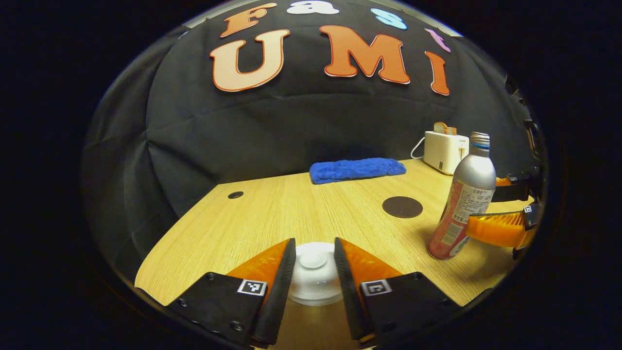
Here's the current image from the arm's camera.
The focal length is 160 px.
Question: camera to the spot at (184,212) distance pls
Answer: Depth: 49.8 centimeters.

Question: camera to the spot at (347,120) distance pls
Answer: Depth: 48.9 centimeters.

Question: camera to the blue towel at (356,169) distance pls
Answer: Depth: 48.0 centimeters.

